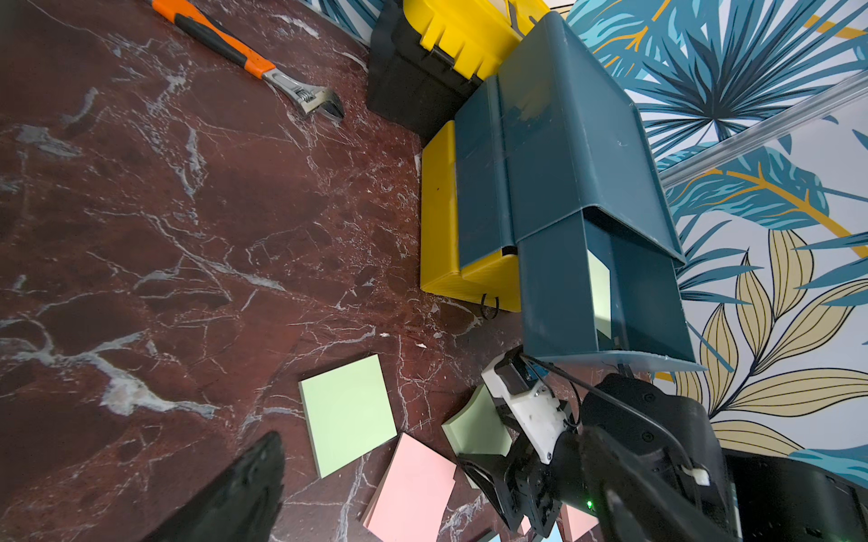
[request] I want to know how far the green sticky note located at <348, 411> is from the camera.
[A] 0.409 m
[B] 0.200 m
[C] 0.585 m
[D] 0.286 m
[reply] D
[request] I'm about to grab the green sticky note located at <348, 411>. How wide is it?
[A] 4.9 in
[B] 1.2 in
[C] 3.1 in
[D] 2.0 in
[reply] C
